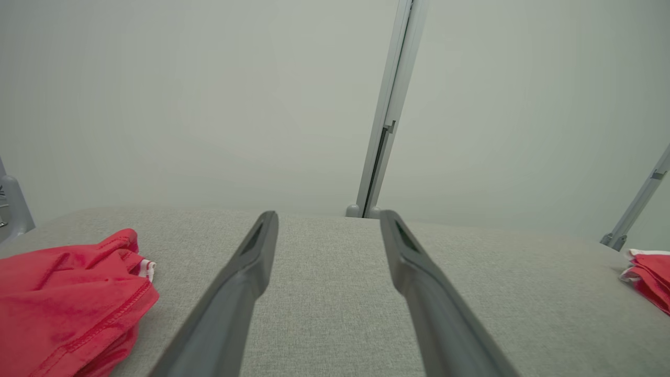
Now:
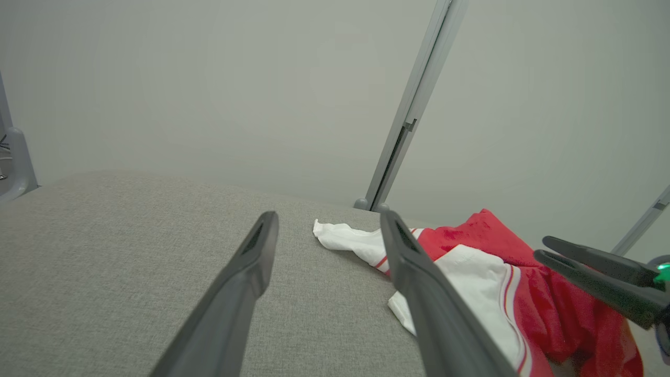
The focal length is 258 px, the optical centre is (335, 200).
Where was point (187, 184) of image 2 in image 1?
[168, 212]
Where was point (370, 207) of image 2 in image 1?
[363, 212]
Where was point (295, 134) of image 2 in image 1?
[278, 150]
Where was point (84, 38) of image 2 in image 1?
[64, 83]
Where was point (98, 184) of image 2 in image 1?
[81, 223]
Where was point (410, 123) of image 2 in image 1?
[390, 125]
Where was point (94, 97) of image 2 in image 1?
[80, 138]
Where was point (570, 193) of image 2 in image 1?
[562, 175]
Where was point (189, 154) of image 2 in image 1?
[177, 181]
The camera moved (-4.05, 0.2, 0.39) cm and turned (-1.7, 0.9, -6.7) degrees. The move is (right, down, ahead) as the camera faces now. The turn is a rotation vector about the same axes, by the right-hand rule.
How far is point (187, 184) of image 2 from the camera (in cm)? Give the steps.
Same point in image 1: (168, 212)
Lens distortion: small
Corrected for the turn = (168, 212) rotated by (1.7, -0.9, 6.7) degrees = (162, 184)
Shift in x = 162 - 187 = -25 px
Pixels from centre = 162 - 335 = -173 px
Depth = (focal length * move right - pixels from centre * move ahead) / shift = (258 * (-4.05) - (-173) * 0.39) / (-25) = (-1044.9 - (-67.47)) / (-25) = -977.43 / (-25) = 39.1 cm
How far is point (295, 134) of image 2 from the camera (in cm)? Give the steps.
Same point in image 1: (278, 150)
Lens distortion: small
Corrected for the turn = (278, 150) rotated by (1.7, -0.9, 6.7) degrees = (280, 135)
Shift in x = 280 - 295 = -15 px
Pixels from centre = 280 - 335 = -55 px
Depth = (focal length * move right - pixels from centre * move ahead) / shift = (258 * (-4.05) - (-55) * 0.39) / (-15) = (-1044.9 - (-21.45)) / (-15) = -1023.45 / (-15) = 68.2 cm
